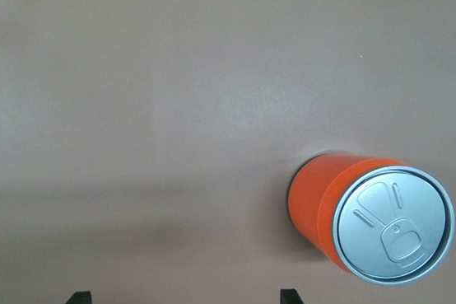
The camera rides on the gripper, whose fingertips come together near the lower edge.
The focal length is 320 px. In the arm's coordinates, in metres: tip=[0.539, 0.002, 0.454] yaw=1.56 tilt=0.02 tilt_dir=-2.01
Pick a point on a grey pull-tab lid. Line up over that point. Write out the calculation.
Grey pull-tab lid: pixel (395, 216)
Going straight down, the gripper lands at: (204, 183)
Offset right in the picture ≈ 0.258 m
Offset up in the picture ≈ -0.021 m
Picture right, in the arm's axes = (cos(yaw), sin(yaw)) = (cos(1.56), sin(1.56)) = (0.011, 1.000)
Picture up, in the arm's axes = (-sin(yaw), cos(yaw)) = (-1.000, 0.011)
Move = offset right · picture right + offset up · picture up = 0.258 · (0.011, 1.000) + (-0.021) · (-1.000, 0.011) = (0.024, 0.258) m
Target = tip + move = (0.539, 0.002) + (0.024, 0.258) = (0.563, 0.260) m
Length of the move = √(0.024² + 0.258²) = 0.259 m
Lined up before moving (within 0.02 m)? 0.259 ≥ 0.02, so no
